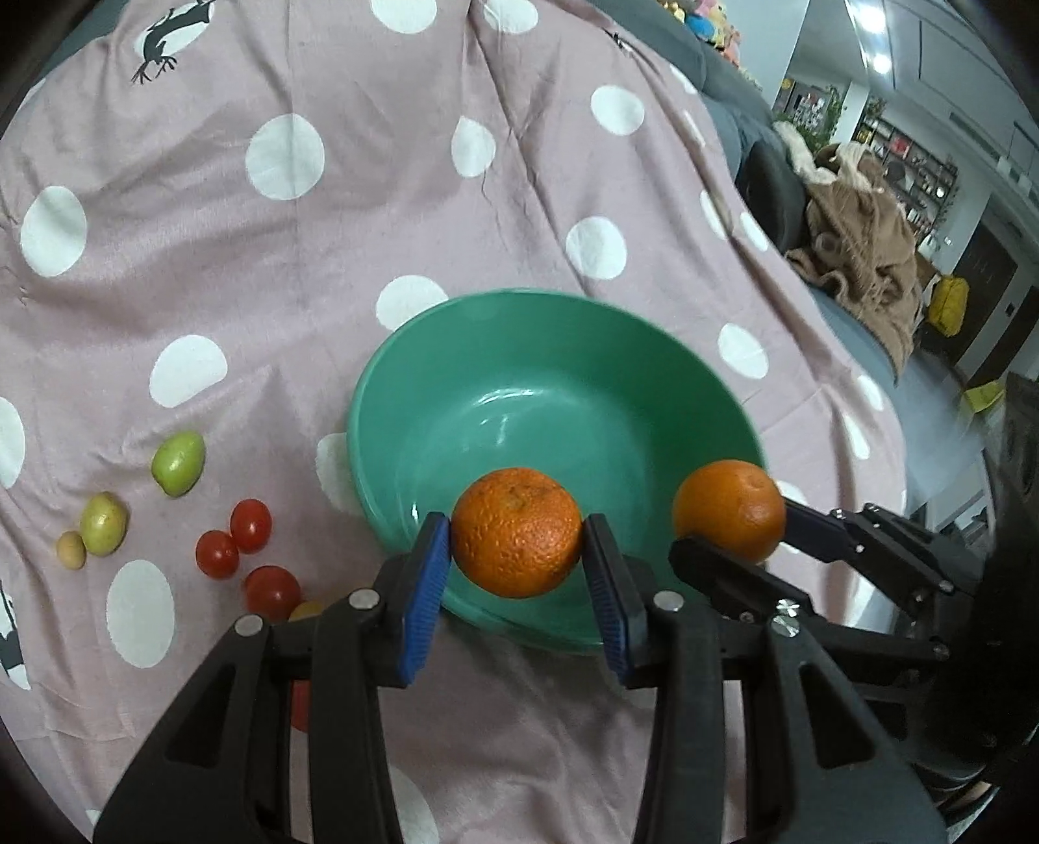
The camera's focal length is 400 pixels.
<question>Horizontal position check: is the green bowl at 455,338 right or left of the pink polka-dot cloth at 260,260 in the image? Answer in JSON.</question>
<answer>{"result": "right"}</answer>
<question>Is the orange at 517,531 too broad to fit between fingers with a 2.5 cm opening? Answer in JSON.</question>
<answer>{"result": true}</answer>
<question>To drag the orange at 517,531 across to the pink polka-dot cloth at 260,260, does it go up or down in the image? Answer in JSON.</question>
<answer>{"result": "up"}</answer>
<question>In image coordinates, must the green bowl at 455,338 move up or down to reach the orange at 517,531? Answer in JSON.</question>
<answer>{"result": "down"}</answer>
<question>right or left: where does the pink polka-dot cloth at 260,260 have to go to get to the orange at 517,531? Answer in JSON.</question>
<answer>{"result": "right"}</answer>
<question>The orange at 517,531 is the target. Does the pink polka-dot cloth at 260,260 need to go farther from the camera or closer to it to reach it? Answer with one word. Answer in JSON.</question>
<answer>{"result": "closer"}</answer>
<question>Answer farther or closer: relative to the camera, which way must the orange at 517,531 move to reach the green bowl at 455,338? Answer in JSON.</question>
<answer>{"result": "farther"}</answer>
